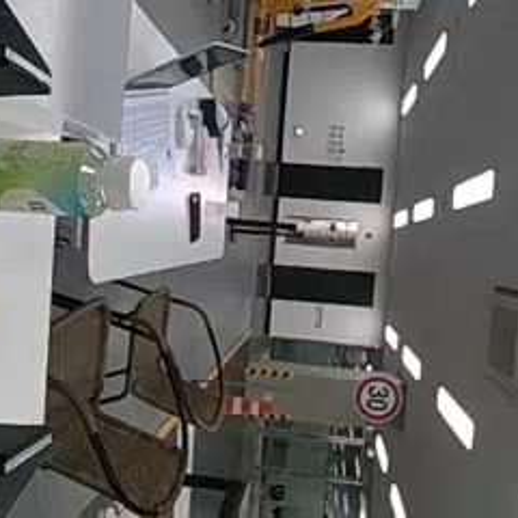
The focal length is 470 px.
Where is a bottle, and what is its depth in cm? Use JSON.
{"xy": [59, 178], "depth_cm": 32.6}
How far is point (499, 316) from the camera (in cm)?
393.9
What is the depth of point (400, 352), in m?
8.383
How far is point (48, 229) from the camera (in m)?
0.557
